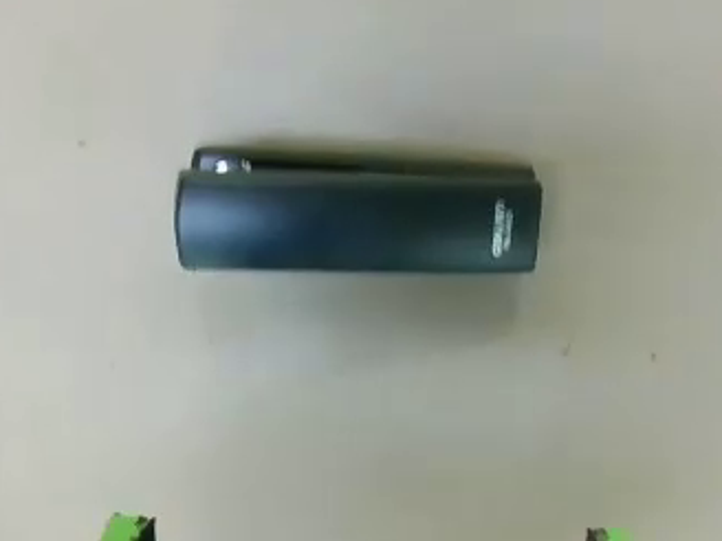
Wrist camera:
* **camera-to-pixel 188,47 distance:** 0.27 m.
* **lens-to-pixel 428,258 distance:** 0.24 m.
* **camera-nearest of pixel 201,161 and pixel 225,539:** Pixel 201,161.
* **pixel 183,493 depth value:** 0.31 m.
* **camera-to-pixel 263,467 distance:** 0.31 m.
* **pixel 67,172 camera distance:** 0.29 m.
